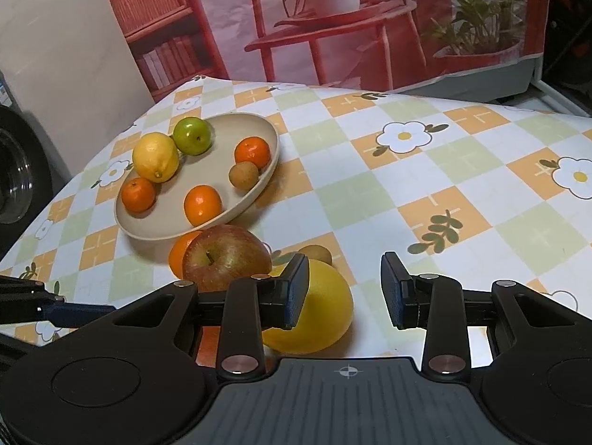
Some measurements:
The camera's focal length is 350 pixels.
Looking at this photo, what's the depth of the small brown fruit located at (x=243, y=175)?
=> The depth is 319 mm.
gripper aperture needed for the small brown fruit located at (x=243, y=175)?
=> 28 mm
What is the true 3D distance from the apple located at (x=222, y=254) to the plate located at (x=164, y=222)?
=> That's roughly 153 mm.
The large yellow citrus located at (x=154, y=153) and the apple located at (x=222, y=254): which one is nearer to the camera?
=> Going with the apple.
